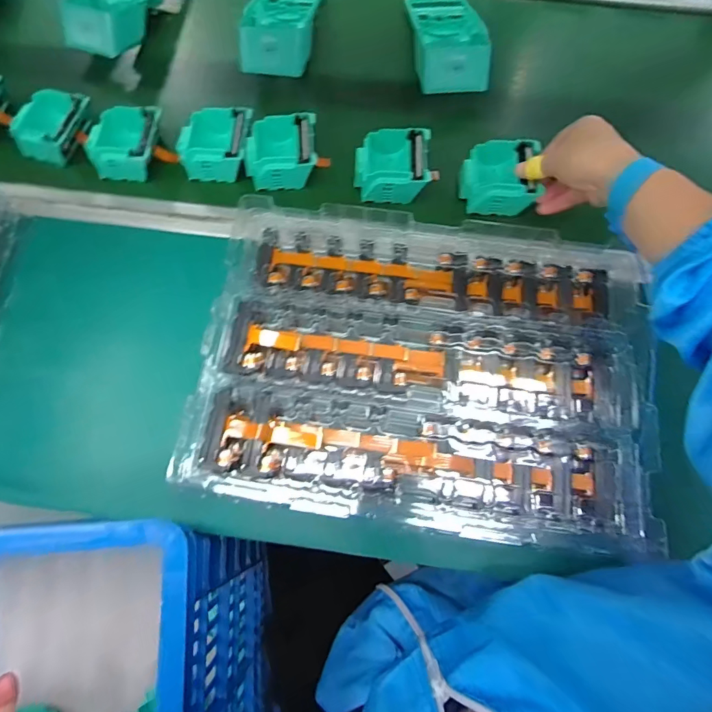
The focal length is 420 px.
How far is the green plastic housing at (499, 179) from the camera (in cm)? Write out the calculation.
Opposite edges: (458, 187), (542, 187)
Physical span ≈ 9.6 cm
Span in pixels = 542 - 458 = 84 px
Distance from the camera = focal length * physical span / span in pixels = 420 * 9.6 / 84 = 48.0 cm
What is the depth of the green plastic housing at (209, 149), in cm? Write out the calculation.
Opposite edges: (175, 145), (244, 145)
Physical span ≈ 8.0 cm
Span in pixels = 244 - 175 = 69 px
Distance from the camera = focal length * physical span / span in pixels = 420 * 8.0 / 69 = 48.7 cm
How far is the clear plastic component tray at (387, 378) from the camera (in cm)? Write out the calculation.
Opposite edges: (203, 340), (656, 409)
Physical span ≈ 41.1 cm
Span in pixels = sqrt((656 - 203)^2 + (409 - 340)^2) = 458 px
Distance from the camera = focal length * physical span / span in pixels = 420 * 41.1 / 458 = 37.7 cm
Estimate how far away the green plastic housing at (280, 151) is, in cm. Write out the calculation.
Opposite edges: (280, 115), (280, 190)
Physical span ≈ 8.7 cm
Span in pixels = 190 - 115 = 75 px
Distance from the camera = focal length * physical span / span in pixels = 420 * 8.7 / 75 = 48.7 cm
